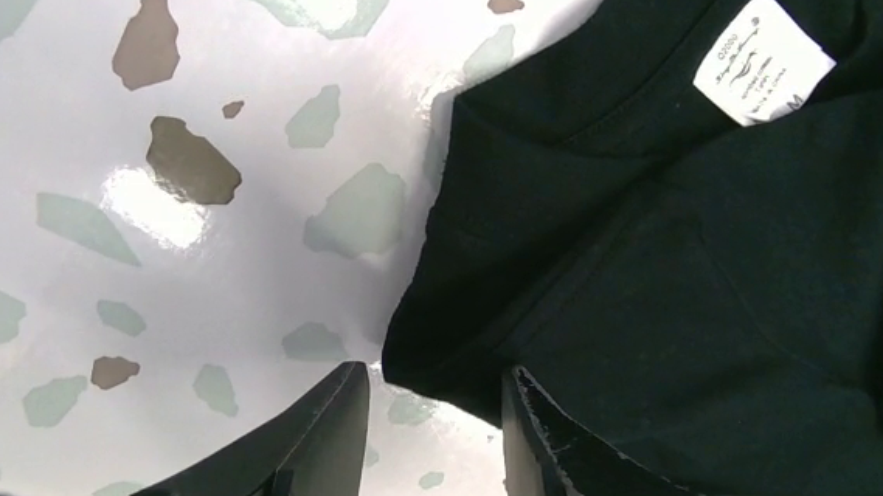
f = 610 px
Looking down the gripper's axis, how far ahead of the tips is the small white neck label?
6.7 centimeters.
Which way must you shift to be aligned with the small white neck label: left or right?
Right.
